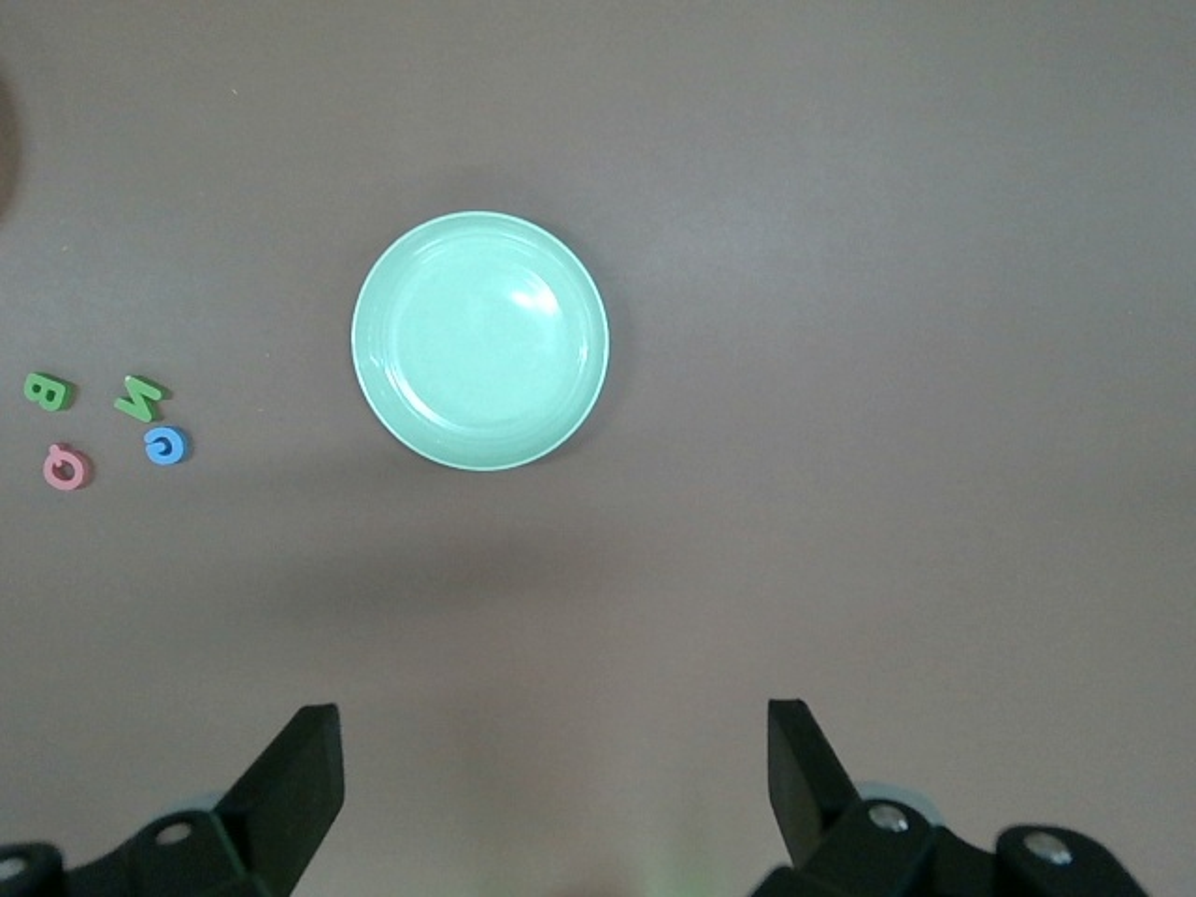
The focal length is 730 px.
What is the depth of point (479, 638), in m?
0.62
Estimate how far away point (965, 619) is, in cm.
62.4
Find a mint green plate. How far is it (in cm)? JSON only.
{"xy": [483, 339], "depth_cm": 57.8}
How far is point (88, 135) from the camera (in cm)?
55.4
